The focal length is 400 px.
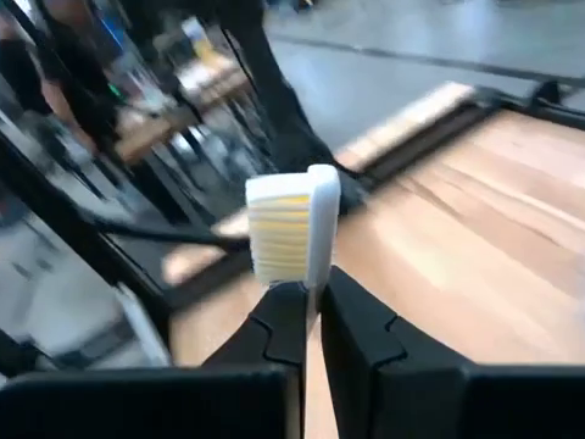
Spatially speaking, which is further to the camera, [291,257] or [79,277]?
[79,277]

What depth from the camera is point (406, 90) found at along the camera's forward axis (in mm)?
2846

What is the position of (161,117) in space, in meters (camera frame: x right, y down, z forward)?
(-0.622, -0.482, 1.844)

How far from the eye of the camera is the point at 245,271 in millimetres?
701

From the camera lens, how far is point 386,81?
3113 mm

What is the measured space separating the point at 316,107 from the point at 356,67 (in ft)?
2.092

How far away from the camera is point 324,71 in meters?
3.909

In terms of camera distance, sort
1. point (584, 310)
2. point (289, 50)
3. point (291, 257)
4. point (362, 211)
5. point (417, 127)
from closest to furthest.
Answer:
point (291, 257) < point (584, 310) < point (362, 211) < point (417, 127) < point (289, 50)

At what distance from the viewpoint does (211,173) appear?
2.822 metres

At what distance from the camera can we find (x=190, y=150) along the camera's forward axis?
3205 mm

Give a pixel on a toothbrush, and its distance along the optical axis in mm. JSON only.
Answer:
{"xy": [294, 234], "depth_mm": 93}

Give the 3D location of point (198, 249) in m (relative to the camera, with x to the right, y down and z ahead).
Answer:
(-0.200, 0.063, 0.829)

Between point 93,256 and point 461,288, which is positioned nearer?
point 461,288

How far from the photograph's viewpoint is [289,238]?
0.094 metres

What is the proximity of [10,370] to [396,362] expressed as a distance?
0.789m

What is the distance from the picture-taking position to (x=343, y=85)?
341.4cm

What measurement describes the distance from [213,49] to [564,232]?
2521 millimetres

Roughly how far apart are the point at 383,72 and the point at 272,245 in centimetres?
346.7
